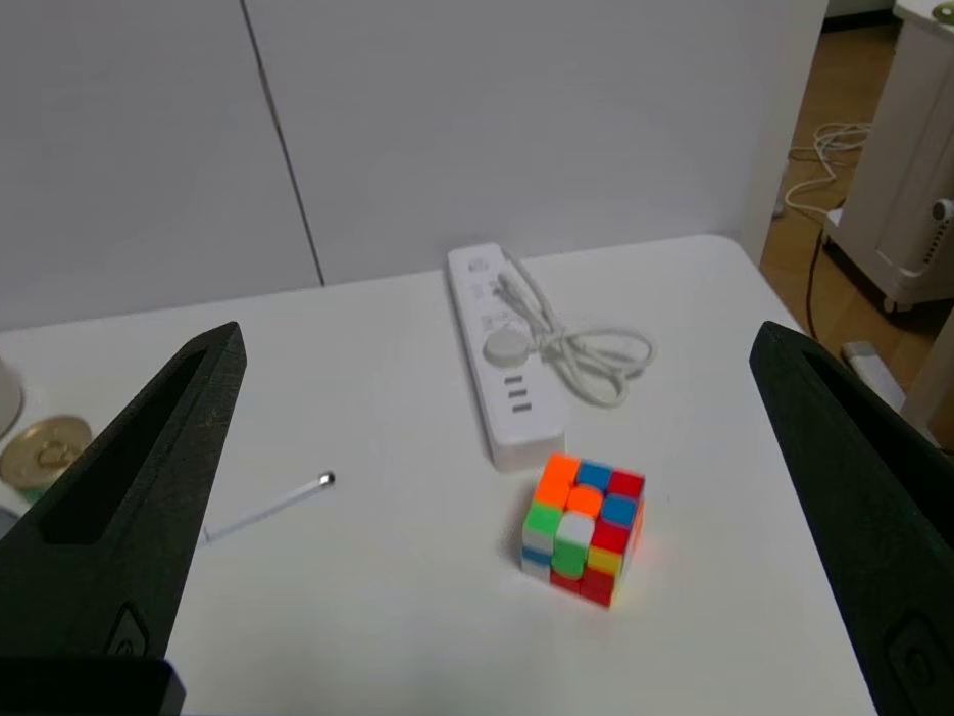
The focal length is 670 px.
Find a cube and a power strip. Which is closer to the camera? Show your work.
Cube: pixel (581, 534), depth ≈ 36.2 cm
Power strip: pixel (521, 396), depth ≈ 48.5 cm
Depths: 36.2 < 48.5
Answer: cube
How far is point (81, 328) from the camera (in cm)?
64.9
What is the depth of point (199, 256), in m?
0.602
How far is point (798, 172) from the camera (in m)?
2.036
